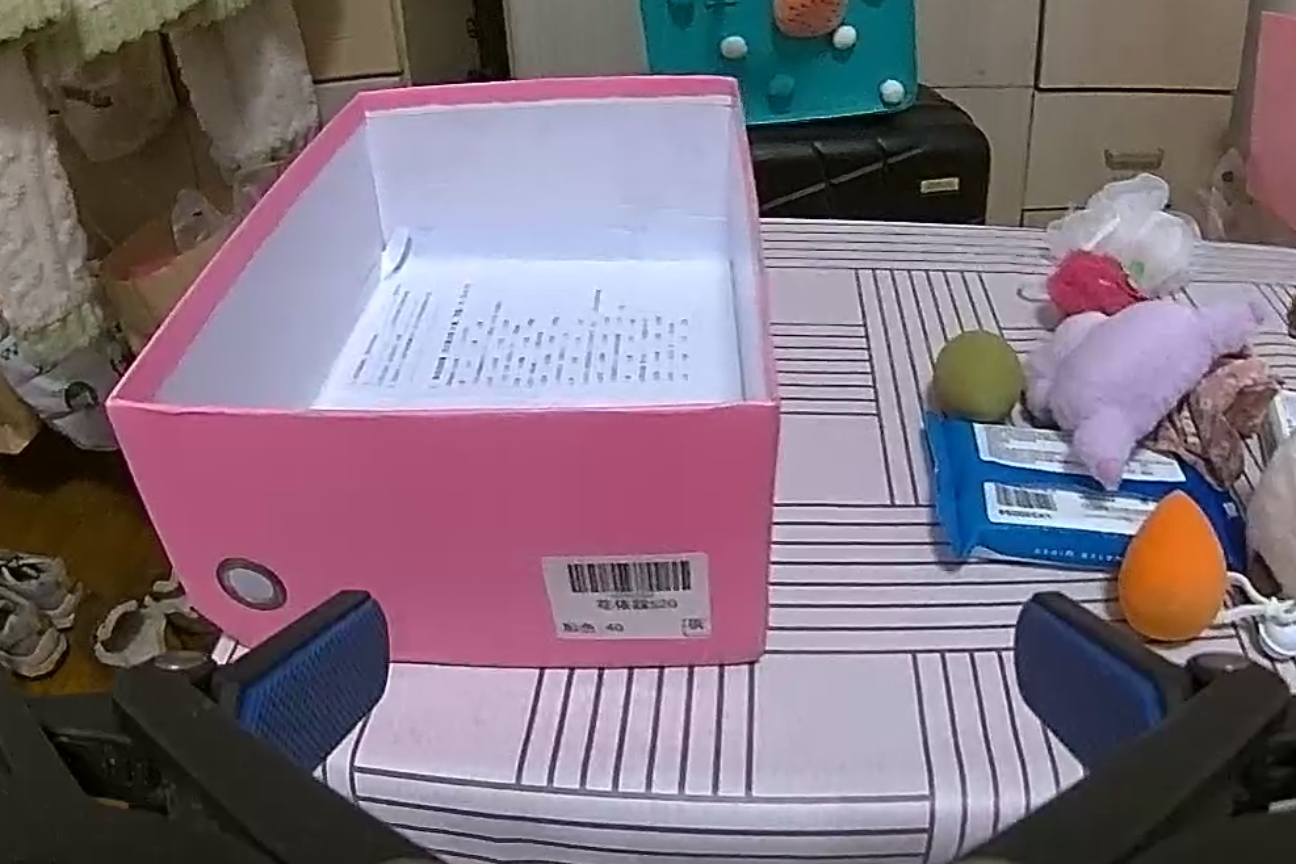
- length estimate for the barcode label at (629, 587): 0.050 m
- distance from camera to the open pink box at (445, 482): 0.267 m
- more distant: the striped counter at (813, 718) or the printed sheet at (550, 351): The printed sheet
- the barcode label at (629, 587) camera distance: 0.292 m
